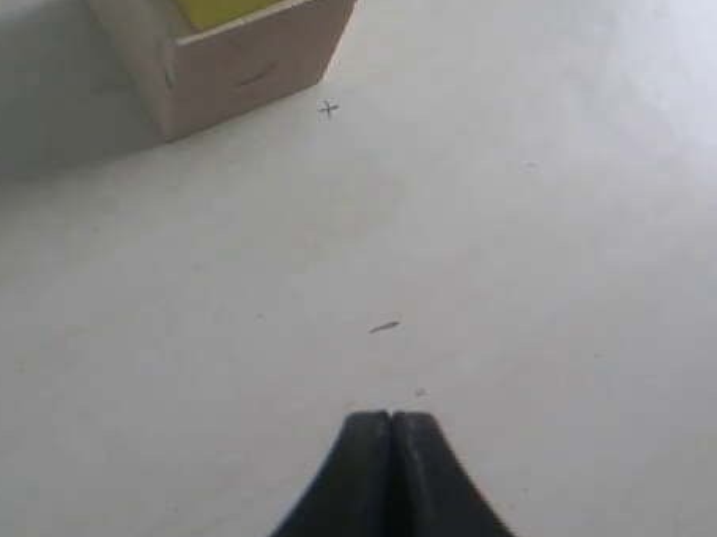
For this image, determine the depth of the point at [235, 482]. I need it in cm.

31.0 cm

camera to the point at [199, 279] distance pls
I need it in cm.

32.8 cm

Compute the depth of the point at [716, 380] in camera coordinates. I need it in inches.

14.9 in

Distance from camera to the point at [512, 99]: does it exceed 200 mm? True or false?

true

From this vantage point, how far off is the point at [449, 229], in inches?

14.3 in

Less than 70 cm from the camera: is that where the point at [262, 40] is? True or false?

true

